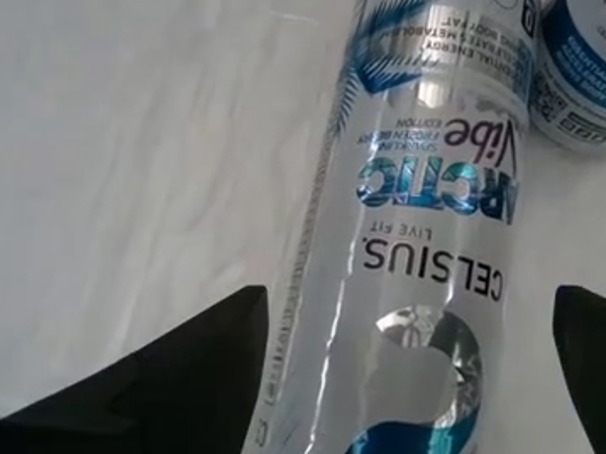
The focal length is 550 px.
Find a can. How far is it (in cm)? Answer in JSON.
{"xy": [380, 382], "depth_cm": 11.5}
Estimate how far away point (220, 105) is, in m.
0.190
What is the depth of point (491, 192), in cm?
13.0
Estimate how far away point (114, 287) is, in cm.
17.0
